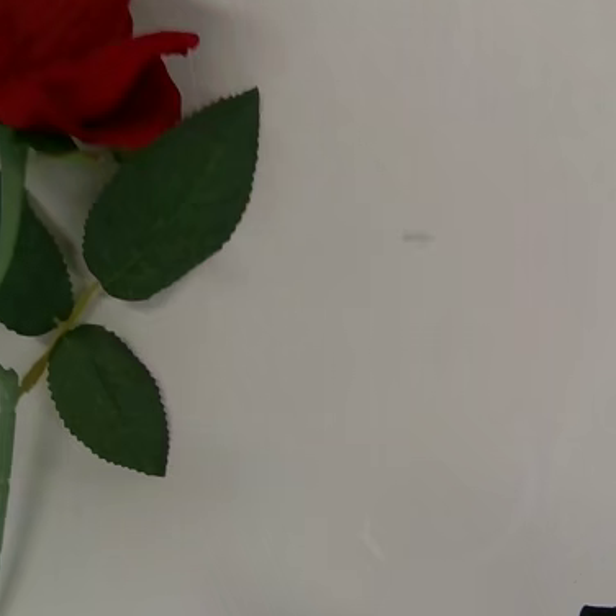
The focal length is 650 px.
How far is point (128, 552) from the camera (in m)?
0.231
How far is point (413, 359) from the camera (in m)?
0.200
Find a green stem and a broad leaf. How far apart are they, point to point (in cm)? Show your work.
Green stem: at (12, 156), depth ≈ 16.8 cm
Broad leaf: at (184, 197), depth ≈ 18.6 cm
Offset across the image ≈ 4.4 cm
Depth offset = 18.6 − 16.8 = 1.8 cm
Total distance = √(offset across the image² + depth offset²) = √(4.4² + 1.8²) = 4.8 cm
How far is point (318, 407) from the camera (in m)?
0.208
